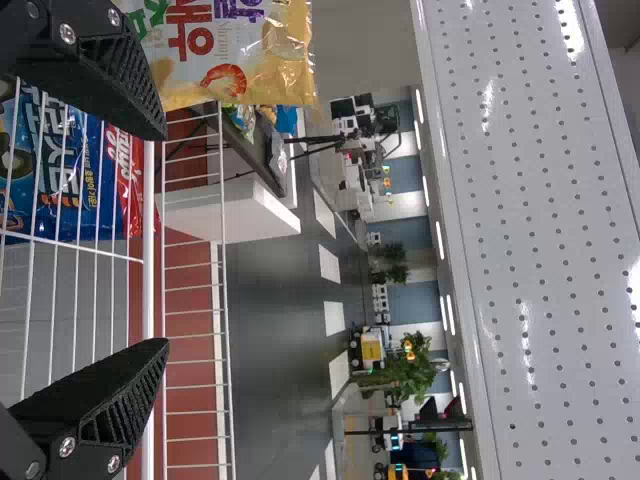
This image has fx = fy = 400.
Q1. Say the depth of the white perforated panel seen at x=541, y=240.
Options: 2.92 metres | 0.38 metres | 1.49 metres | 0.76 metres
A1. 0.38 metres

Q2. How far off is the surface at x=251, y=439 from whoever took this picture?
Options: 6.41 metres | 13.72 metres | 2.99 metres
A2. 2.99 metres

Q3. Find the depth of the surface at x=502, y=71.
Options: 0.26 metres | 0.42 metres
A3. 0.42 metres

